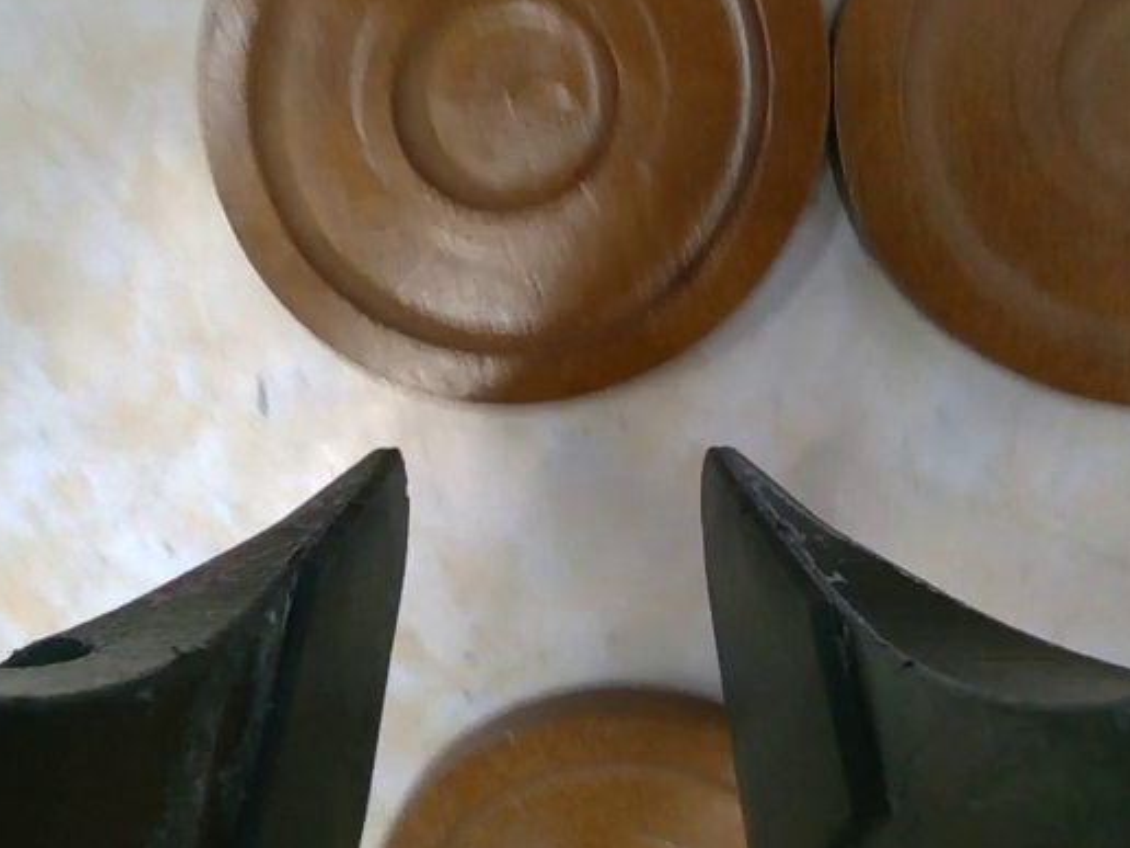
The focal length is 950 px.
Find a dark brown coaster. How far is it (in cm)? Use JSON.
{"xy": [517, 58], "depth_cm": 16.5}
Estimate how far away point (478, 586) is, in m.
0.186
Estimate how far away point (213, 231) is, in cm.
18.3
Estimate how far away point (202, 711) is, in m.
0.064
